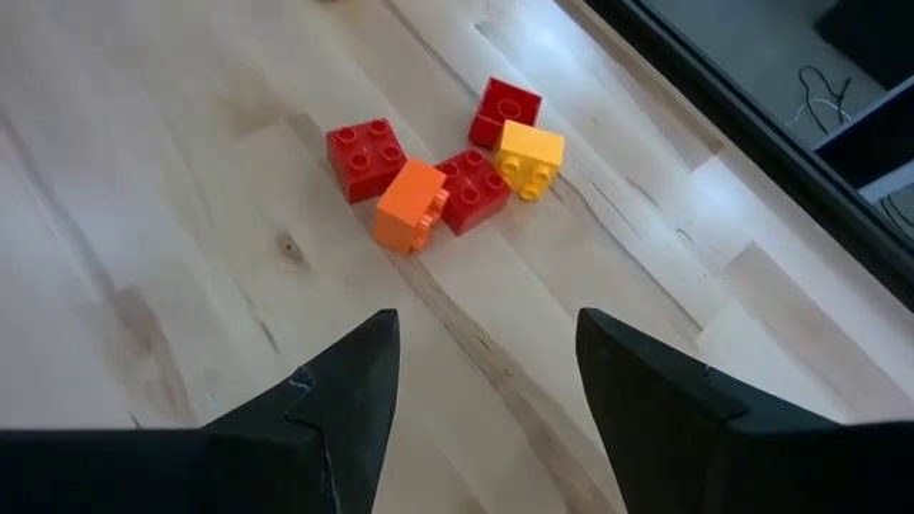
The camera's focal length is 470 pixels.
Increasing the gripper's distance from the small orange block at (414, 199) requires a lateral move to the right.
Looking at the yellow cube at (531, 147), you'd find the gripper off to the left in this shot.
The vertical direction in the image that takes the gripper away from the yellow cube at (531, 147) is down.
